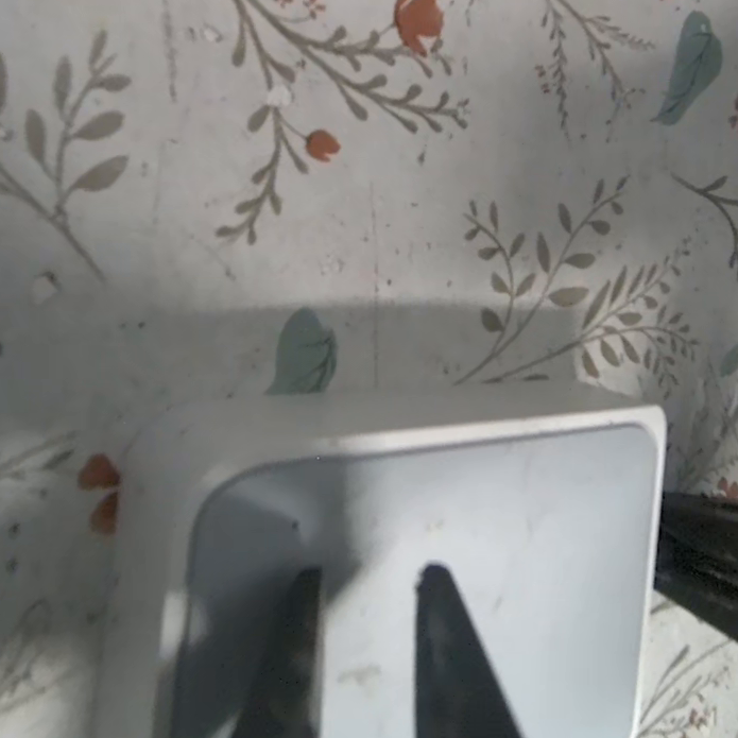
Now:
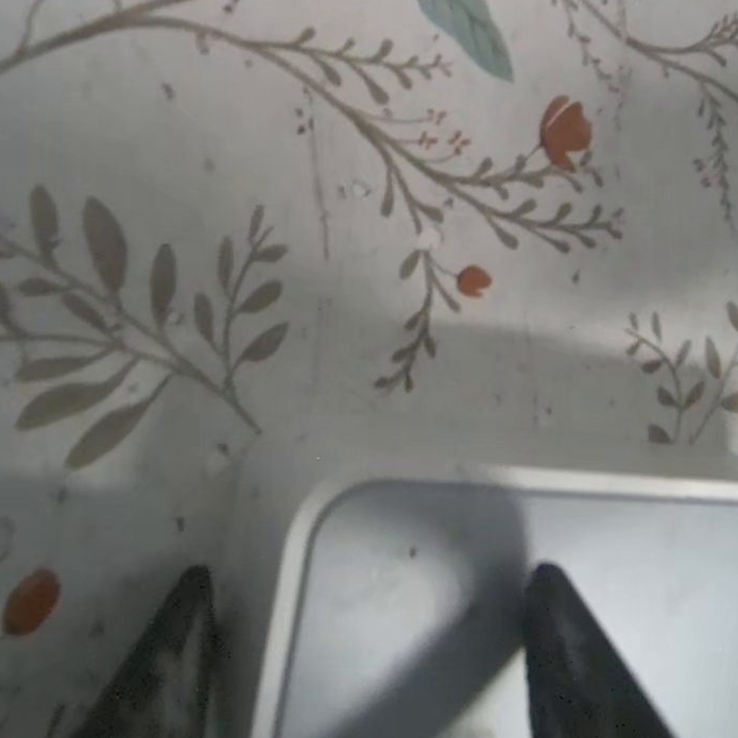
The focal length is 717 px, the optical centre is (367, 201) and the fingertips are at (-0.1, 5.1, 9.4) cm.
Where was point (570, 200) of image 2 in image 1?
[420, 83]
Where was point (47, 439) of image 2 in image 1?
out of view
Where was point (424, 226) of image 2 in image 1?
[275, 83]
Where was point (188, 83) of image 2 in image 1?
out of view
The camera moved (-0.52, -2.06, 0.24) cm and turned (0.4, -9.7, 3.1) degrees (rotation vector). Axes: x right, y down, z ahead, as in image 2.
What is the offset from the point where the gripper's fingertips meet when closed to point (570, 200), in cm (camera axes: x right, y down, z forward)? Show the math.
Match in image 1: (420, 83)
Lens distortion: small
Without the rotation = (420, 83) rotated by (-0.4, 9.7, -3.1) degrees = (538, 79)
Disparity in y = 79 − 200 = -121 px
Pixels from centre = 79 − 201 = -122 px
Depth = (focal length × move down − pixels from centre × move ahead) ÷ disparity = (717 × (-2.06) − (-122) × 0.24) ÷ (-121) = (-1477.02 − (-29.28)) ÷ (-121) = -1447.74 ÷ (-121) = 12.0 cm
Right of the camera = (x − centre x) × depth ÷ focal length = (570 − 367) × 12.0 ÷ 717 = 3.4 cm
Down from the camera = (y − centre y) × depth ÷ focal length = (200 − 201) × 12.0 ÷ 717 = 0.0 cm
From the fingertips = (right, down, depth) − fingertips = (3.4, 0.0, 12.0) − (-0.1, 5.1, 9.4) = (3.5, -5.1, 2.6) cm
Between the fingers? no
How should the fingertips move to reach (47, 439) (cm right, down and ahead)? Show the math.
Match in image 1: out of view, so can't triangulate
Depth by eye ≈ 9.2 cm
Right of the camera ≈ -4.1 cm
Down from the camera ≈ 2.8 cm
From the fingertips = (right, down, depth) − fingertips = (-4.1, 2.8, 9.2) − (-0.1, 5.1, 9.4) = (-4.0, -2.3, -0.2) cm
Between the fingers? no
